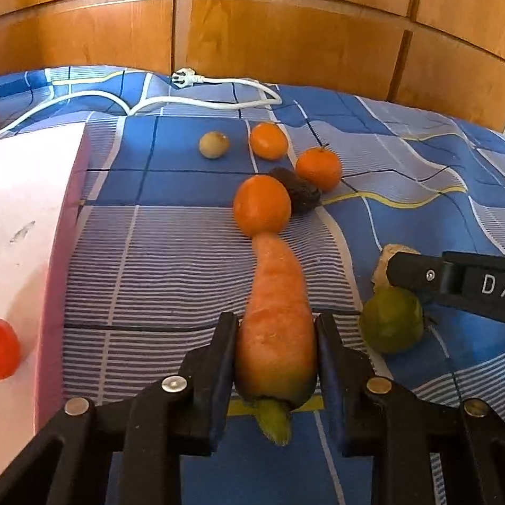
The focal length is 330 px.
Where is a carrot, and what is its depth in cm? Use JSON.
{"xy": [276, 342], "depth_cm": 10.0}
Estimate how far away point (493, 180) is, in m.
0.364
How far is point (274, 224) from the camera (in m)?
0.200
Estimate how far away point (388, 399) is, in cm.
7.0
